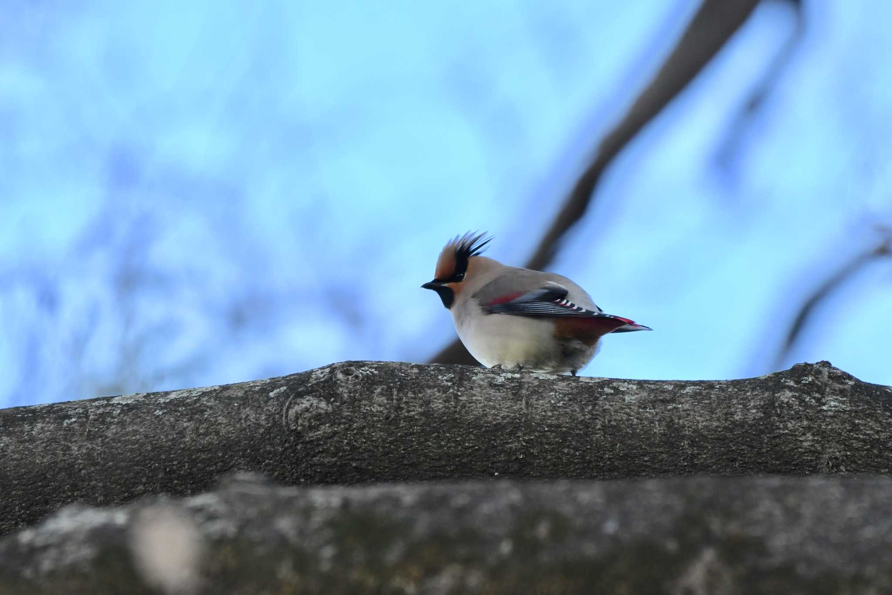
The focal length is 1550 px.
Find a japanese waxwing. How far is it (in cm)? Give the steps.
Location: (519, 311)
Edge pixels: (434, 274), (651, 329)
Size in the image = √((651 - 434)² + (329 - 274)²) = 224 px
Real size ≈ 16.0 cm
Depth = focal length · real size / size in the image = 1550 · 16.0 / 224 = 110.7 cm
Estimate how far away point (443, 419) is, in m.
0.736
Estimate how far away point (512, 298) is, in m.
1.120
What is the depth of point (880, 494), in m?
0.570
